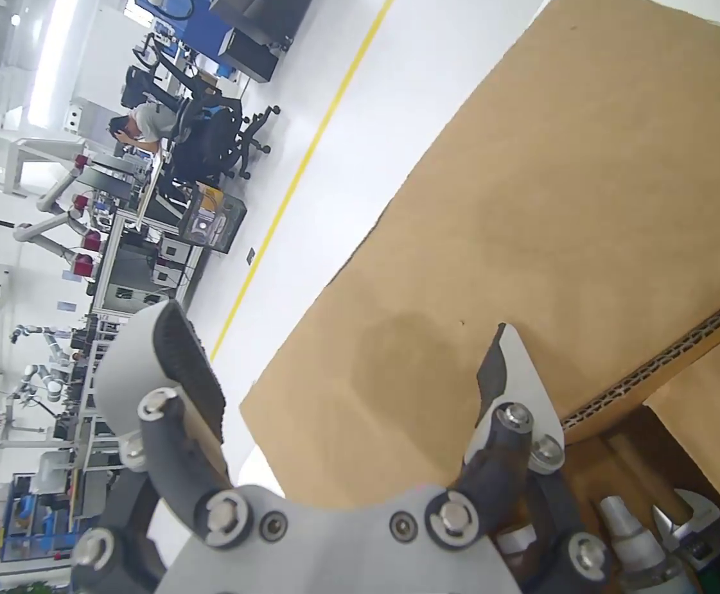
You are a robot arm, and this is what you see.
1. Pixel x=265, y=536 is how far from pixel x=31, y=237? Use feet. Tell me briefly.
Pixel x=31, y=237 and pixel x=265, y=536 are 12.8 feet apart.
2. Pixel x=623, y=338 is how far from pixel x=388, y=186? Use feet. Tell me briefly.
Pixel x=388, y=186 and pixel x=623, y=338 are 4.5 feet apart.
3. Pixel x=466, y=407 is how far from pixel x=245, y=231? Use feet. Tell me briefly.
Pixel x=245, y=231 and pixel x=466, y=407 are 8.6 feet apart.
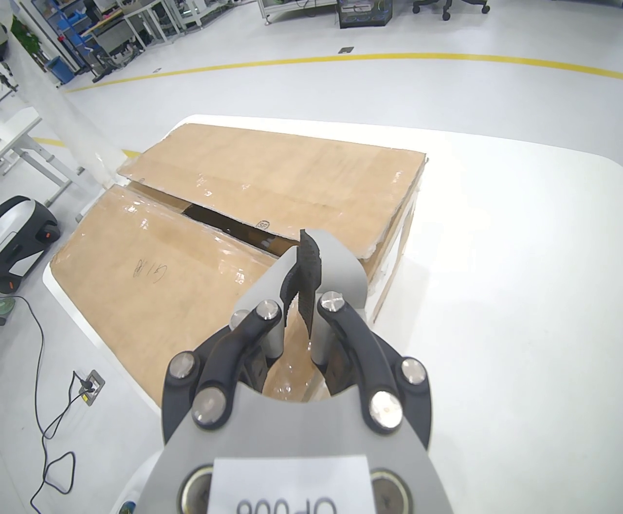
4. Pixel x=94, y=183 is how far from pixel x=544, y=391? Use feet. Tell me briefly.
Pixel x=544, y=391 and pixel x=94, y=183 are 8.8 feet apart.
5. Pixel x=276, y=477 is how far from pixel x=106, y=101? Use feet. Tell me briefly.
Pixel x=106, y=101 and pixel x=276, y=477 are 14.4 feet apart.
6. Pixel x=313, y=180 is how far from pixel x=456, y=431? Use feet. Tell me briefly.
Pixel x=456, y=431 and pixel x=313, y=180 are 0.9 feet apart.
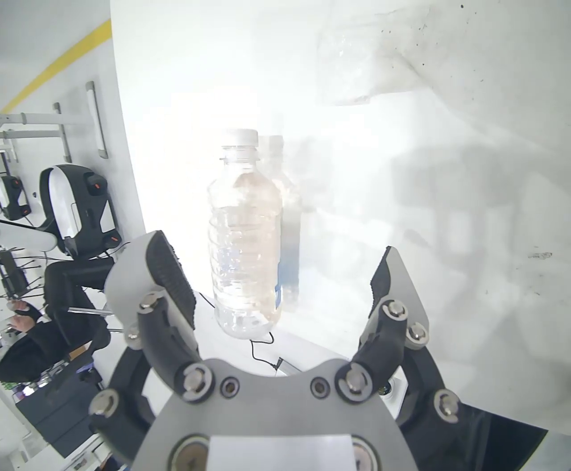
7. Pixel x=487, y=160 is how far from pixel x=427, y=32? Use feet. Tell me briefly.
Pixel x=427, y=32 and pixel x=487, y=160 are 0.3 feet apart.
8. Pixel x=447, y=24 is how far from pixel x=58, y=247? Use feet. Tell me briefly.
Pixel x=58, y=247 and pixel x=447, y=24 are 7.6 feet apart.
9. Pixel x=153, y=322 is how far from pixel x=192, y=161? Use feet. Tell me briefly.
Pixel x=192, y=161 and pixel x=153, y=322 are 0.7 feet apart.
